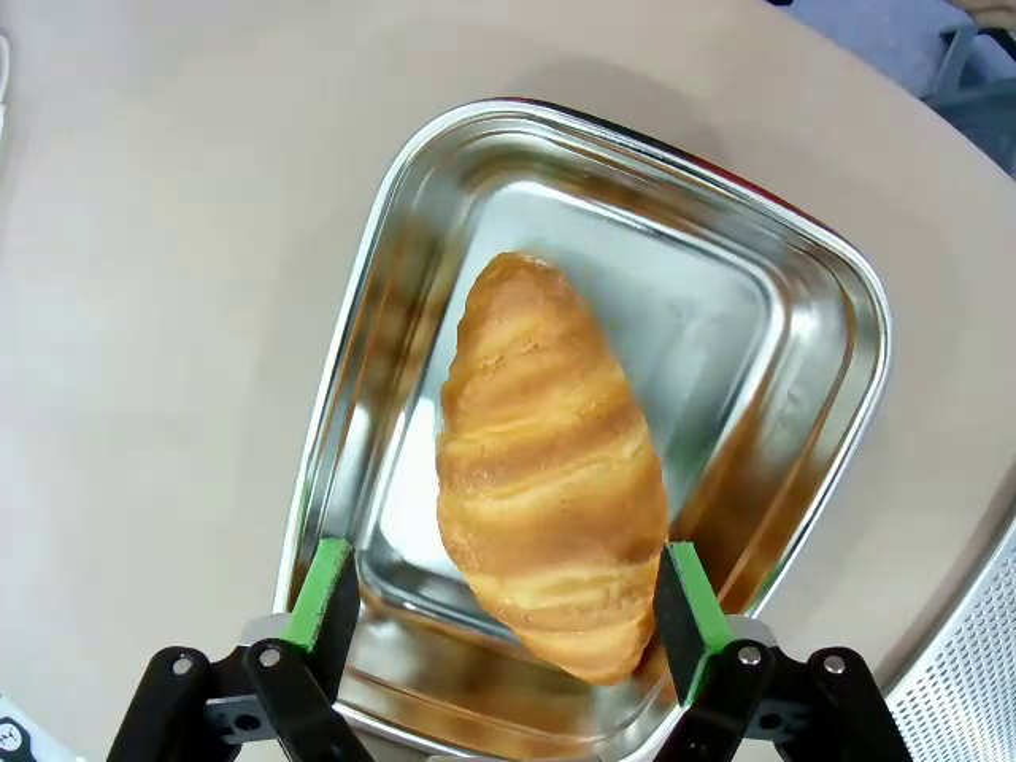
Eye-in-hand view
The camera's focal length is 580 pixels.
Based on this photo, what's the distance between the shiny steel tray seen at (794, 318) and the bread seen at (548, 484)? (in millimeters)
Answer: About 92 mm.
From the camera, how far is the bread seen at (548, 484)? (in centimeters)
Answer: Its depth is about 14.7 cm.
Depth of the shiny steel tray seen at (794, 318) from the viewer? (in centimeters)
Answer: 16.2 cm from the camera.
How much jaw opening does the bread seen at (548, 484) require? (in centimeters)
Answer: It measures about 6.2 cm.
